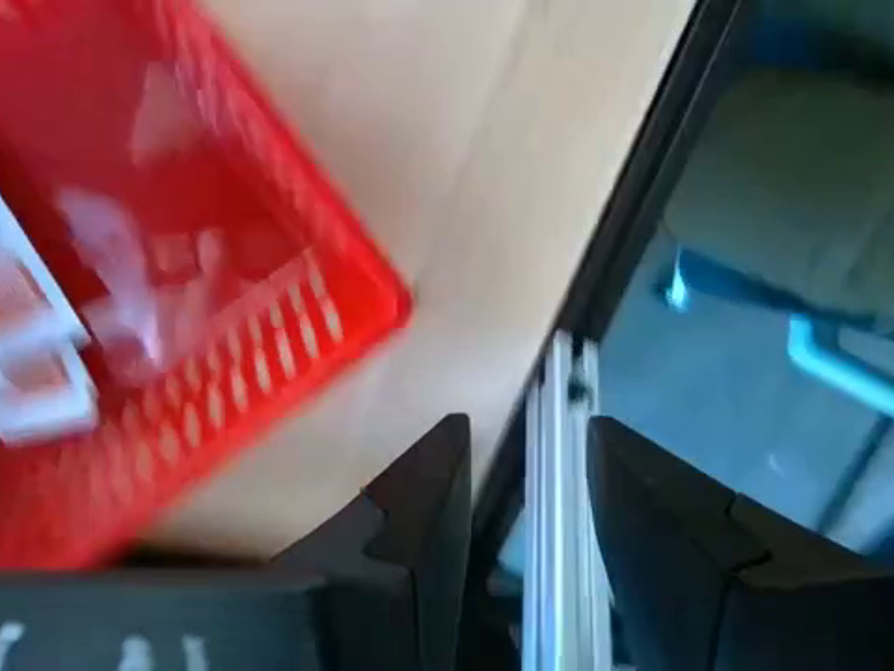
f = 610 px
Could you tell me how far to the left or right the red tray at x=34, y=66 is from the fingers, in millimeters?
120mm left, more or less.
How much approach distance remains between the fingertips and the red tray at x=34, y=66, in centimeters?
It's 6.3cm.
